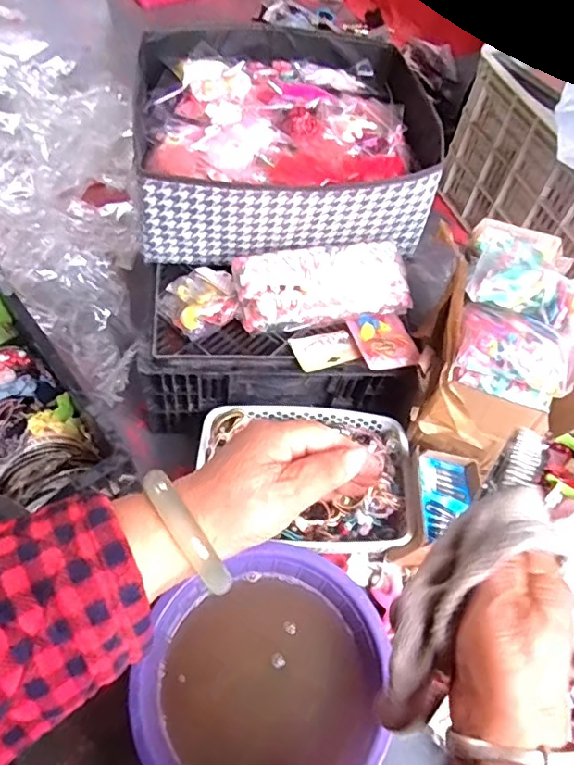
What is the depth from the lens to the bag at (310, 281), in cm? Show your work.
Opposite edges: (237, 296), (406, 278)
Physical span parallel to the image plane ≈ 23.1 cm
Apparent span = √((406 − 237)² + (296 − 278)²) = 170 px
Focal length ≈ 570 px
Distance = focal length × physical span / apparent span = 570 × 23.1 / 170 = 77.5 cm
